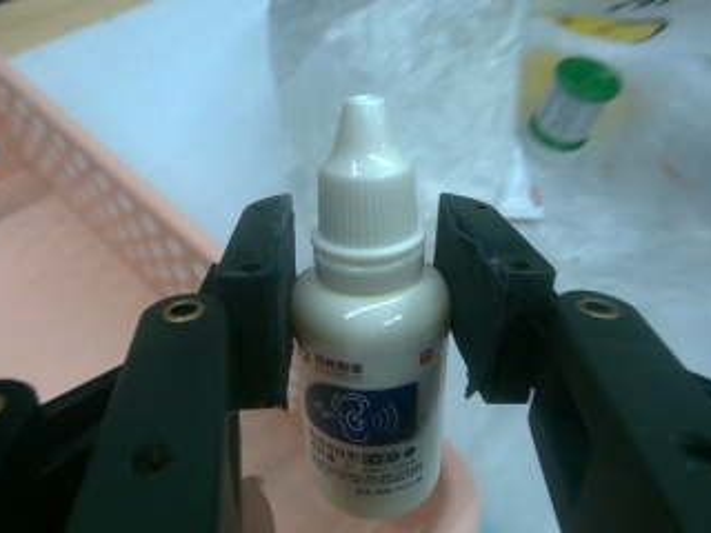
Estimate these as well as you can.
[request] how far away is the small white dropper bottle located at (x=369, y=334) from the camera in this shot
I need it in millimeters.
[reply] Roughly 78 millimeters.
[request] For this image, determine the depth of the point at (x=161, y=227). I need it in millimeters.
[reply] The point at (x=161, y=227) sits about 171 millimeters away.
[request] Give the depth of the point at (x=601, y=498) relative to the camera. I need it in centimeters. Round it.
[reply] About 5 centimeters.
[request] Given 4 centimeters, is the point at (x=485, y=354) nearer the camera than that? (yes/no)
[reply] no
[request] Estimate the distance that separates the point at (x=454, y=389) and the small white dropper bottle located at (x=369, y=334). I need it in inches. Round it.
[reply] Estimated: 6 inches.
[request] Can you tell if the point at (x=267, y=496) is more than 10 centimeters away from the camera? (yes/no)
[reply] yes
